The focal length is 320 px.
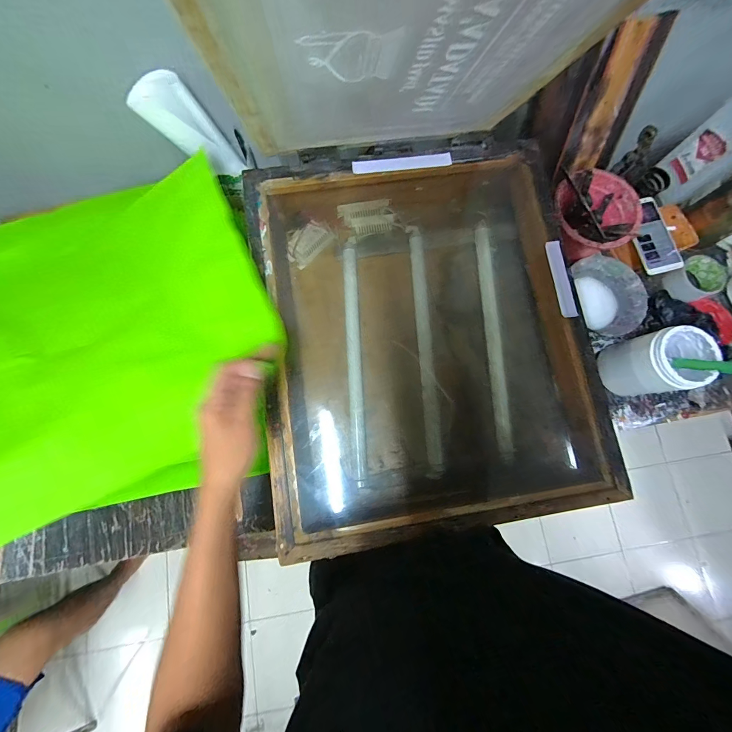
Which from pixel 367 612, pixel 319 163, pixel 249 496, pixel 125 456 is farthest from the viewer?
pixel 249 496

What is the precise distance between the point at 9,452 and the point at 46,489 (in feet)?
0.230

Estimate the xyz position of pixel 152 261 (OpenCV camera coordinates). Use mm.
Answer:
(-335, -164, 498)

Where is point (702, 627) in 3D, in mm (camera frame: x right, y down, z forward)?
(1141, 889, 1079)

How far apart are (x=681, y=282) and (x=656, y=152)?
1.068ft

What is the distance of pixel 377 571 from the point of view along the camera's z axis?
1.366ft

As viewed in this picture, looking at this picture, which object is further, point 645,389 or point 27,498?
point 645,389

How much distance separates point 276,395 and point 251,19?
0.373 meters

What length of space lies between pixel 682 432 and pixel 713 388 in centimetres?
91.4

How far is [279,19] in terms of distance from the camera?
8.63 inches

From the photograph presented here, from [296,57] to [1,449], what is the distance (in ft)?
1.955

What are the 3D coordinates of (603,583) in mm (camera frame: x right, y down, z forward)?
(926, 849, 1240)

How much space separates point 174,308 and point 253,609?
50.83 inches

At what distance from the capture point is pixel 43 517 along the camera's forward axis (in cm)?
42.8

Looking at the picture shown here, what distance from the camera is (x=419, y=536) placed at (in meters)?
0.434

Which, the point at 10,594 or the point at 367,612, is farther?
the point at 10,594

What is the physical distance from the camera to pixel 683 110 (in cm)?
63.3

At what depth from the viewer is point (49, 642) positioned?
85.5cm

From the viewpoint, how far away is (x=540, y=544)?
1.308m

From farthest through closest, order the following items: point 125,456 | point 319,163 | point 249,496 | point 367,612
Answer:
point 249,496 → point 319,163 → point 125,456 → point 367,612

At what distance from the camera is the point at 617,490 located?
1.458 ft

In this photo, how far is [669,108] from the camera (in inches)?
25.88
